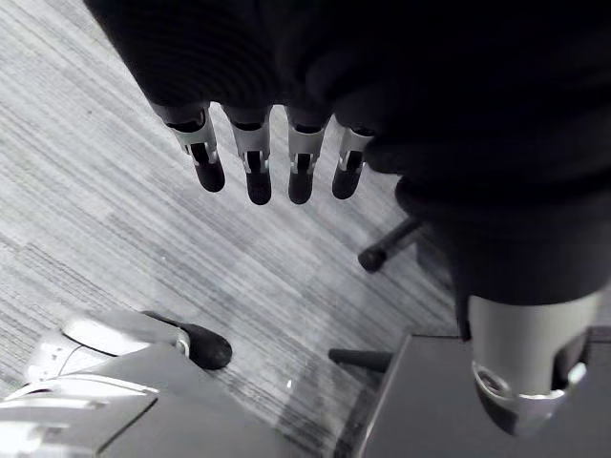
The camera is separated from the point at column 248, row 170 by 16.8 centimeters.
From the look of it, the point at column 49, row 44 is 54.6 centimeters from the camera.
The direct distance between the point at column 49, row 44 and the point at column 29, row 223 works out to 35.6 centimeters.
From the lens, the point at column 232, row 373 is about 56.7 centimeters away.
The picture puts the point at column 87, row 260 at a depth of 51.0 centimeters.
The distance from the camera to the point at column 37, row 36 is 54.0 centimeters.
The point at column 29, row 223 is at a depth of 48.7 centimeters.
